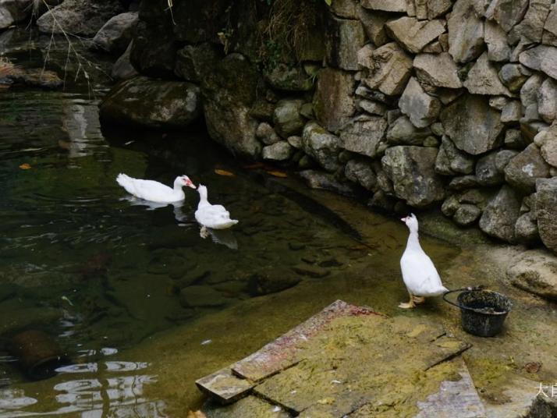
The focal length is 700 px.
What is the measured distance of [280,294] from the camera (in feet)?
21.5

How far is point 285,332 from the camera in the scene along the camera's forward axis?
5695 millimetres

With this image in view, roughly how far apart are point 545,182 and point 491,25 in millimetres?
1710

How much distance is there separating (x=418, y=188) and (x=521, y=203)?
1.20 meters

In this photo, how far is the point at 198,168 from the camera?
33.0ft

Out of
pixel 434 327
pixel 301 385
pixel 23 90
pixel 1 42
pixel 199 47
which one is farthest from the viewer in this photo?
pixel 1 42

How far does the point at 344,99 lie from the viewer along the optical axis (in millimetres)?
8617

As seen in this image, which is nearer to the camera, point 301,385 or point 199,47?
point 301,385

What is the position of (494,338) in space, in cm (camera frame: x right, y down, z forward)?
(173, 104, 561)

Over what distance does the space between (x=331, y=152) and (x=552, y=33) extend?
10.5 feet

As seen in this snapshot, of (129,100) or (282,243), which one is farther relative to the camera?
(129,100)

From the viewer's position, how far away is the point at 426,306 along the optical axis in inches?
243

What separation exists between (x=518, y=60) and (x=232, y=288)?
11.4 ft

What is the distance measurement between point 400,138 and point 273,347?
11.8 ft

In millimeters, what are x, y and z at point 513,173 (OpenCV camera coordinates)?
(2241, -338, 6691)

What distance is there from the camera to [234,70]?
9898 millimetres

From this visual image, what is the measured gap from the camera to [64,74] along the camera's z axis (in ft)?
48.1

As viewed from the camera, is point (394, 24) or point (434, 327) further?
point (394, 24)

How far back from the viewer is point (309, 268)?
7.08 metres

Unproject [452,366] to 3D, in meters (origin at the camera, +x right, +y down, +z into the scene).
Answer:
(1.18, 1.08, 4.79)

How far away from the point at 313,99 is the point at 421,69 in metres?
1.86

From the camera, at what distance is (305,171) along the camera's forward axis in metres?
9.33

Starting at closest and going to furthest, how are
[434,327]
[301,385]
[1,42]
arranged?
1. [301,385]
2. [434,327]
3. [1,42]
